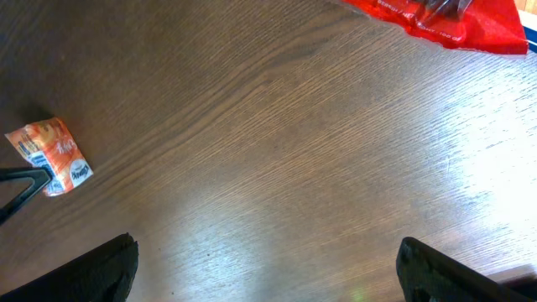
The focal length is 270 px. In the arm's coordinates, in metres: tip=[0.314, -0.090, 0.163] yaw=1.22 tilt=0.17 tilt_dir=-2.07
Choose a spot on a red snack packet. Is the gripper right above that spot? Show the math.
Red snack packet: pixel (466, 24)
Where the gripper would land: (298, 116)
Gap right in the picture ≈ 0.088 m
Gap up in the picture ≈ 0.075 m
Picture right, in the arm's axes = (cos(yaw), sin(yaw)) = (cos(1.22), sin(1.22)) = (0.344, 0.939)
Picture up, in the arm's axes = (-sin(yaw), cos(yaw)) = (-0.939, 0.344)
Move = gap right * picture right + gap up * picture up = 0.088 * (0.344, 0.939) + 0.075 * (-0.939, 0.344) = (-0.040, 0.108) m
Target = tip + move = (0.314, -0.090) + (-0.040, 0.108) = (0.274, 0.018) m
Distance to move = sqrt((-0.040)^2 + 0.108^2) = 0.115 m
Lined up (within 0.02 m)? 0.115 >= 0.02, so no
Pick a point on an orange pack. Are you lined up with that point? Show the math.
Orange pack: pixel (44, 142)
Where the gripper would land: (298, 116)
Gap right in the picture ≈ -0.254 m
Gap up in the picture ≈ -0.031 m
Picture right, in the arm's axes = (cos(yaw), sin(yaw)) = (cos(1.22), sin(1.22)) = (0.344, 0.939)
Picture up, in the arm's axes = (-sin(yaw), cos(yaw)) = (-0.939, 0.344)
Move = gap right * picture right + gap up * picture up = -0.254 * (0.344, 0.939) + (-0.031) * (-0.939, 0.344) = (-0.058, -0.249) m
Target = tip + move = (0.314, -0.090) + (-0.058, -0.249) = (0.256, -0.339) m
Distance to move = sqrt((-0.058)^2 + (-0.249)^2) = 0.256 m
Lined up (within 0.02 m)? 0.256 >= 0.02, so no
